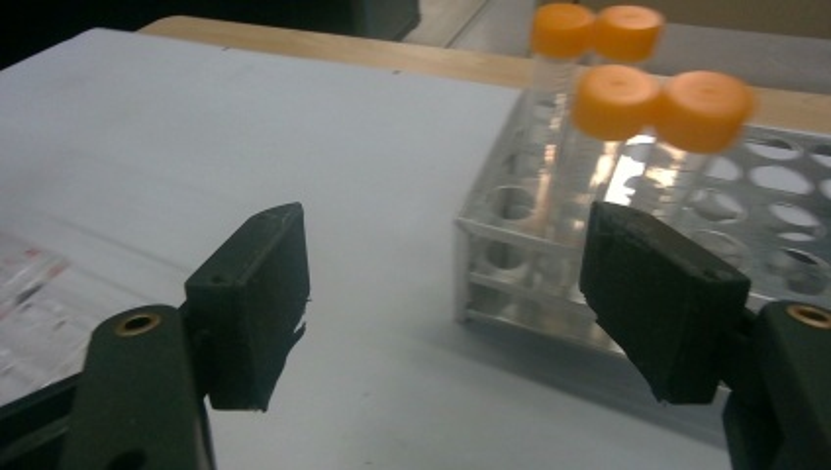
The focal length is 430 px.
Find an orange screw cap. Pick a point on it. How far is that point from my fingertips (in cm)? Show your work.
Where the fingertips would meet: at (448, 259), depth ~ 11.2 cm
Orange screw cap: at (616, 98), depth ~ 10.8 cm
Forward = object depth - fingertip depth = 10.8 - 11.2 = -0.4 cm
Right of the fingertips ~ 4.3 cm
Down from the fingertips ~ -4.1 cm
Distance = sqrt(forward**2 + right**2 + down**2) = sqrt((-0.4)**2 + 4.3**2 + (-4.1)**2) = 6.0 cm
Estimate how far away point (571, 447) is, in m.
0.171
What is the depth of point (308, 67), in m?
0.411
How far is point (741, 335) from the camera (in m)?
0.069
